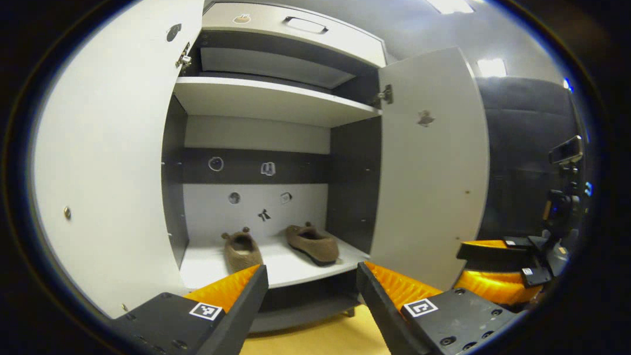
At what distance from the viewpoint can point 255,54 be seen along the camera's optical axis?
16.26 inches

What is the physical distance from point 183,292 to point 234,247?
8.05 inches

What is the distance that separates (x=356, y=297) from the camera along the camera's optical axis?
46.6 cm

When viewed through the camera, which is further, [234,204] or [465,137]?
[234,204]

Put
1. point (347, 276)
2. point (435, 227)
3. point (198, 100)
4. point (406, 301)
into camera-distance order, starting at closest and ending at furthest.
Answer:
point (406, 301) < point (435, 227) < point (198, 100) < point (347, 276)

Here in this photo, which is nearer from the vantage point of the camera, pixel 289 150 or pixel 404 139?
pixel 404 139

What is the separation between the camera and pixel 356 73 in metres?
0.52

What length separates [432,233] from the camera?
30.6cm

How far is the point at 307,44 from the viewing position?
0.37 m

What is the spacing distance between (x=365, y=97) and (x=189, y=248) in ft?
2.40

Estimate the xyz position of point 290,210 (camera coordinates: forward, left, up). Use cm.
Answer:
(62.8, 8.5, -12.9)

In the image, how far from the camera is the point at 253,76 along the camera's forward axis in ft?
1.79

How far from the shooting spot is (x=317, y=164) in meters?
0.66

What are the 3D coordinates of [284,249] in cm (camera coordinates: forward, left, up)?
(50.6, 9.0, -23.9)

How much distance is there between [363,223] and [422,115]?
0.35 meters

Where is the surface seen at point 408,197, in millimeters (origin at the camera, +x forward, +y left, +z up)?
(372, -203, -48)

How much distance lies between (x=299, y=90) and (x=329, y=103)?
9.0cm

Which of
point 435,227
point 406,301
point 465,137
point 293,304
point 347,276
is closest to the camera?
point 406,301

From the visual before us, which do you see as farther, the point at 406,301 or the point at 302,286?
the point at 302,286

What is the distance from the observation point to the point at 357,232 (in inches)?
20.48

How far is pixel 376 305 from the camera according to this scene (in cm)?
8.7

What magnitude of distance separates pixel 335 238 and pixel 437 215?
37.6cm

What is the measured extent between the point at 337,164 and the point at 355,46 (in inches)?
17.58
